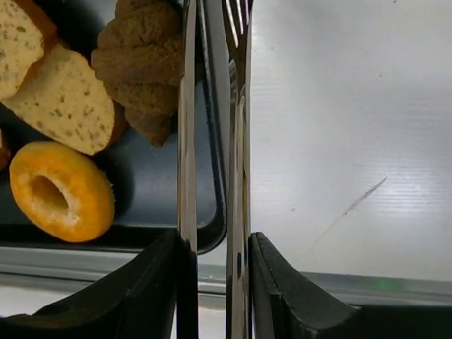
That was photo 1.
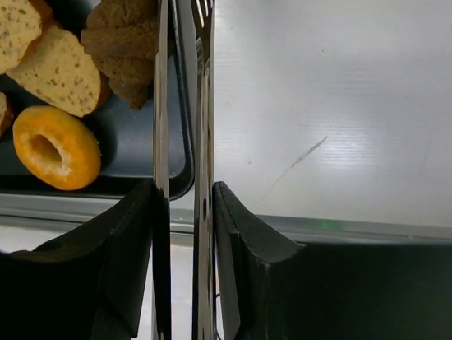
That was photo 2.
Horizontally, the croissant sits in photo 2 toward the left.
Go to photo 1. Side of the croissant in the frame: left.
